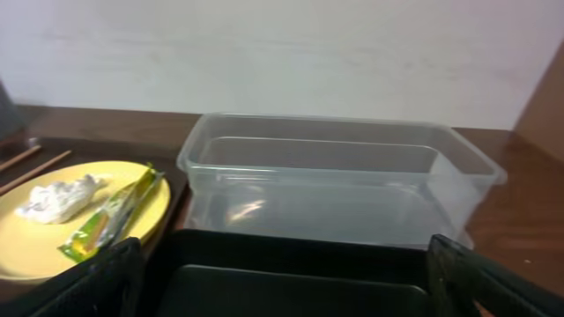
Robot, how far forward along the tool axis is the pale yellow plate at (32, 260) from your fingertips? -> approximately 131 mm
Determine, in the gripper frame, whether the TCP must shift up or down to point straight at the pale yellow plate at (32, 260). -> down
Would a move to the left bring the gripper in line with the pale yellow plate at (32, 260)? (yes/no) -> yes
